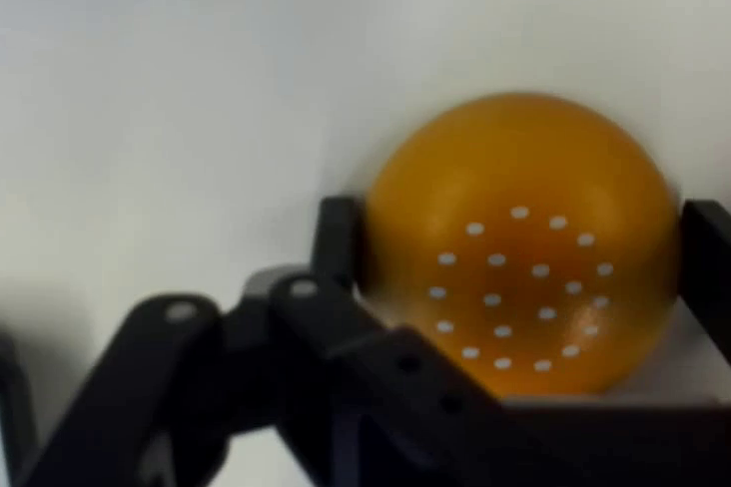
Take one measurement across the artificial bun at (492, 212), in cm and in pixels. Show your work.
Real size ≈ 7.0 cm
Opposite edges: (400, 144), (659, 337)
Size in the image = √((659 - 400)² + (337 - 144)²) = 323 px
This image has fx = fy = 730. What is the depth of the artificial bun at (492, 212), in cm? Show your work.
Distance = focal length × real size / size in the image = 730 × 7.0 / 323 = 15.8 cm
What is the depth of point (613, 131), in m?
0.156
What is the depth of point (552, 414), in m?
0.094
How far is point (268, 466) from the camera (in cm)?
18.3
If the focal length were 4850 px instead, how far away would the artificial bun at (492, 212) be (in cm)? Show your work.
Distance = focal length × real size / size in the image = 4850 × 7.0 / 323 = 105.1 cm
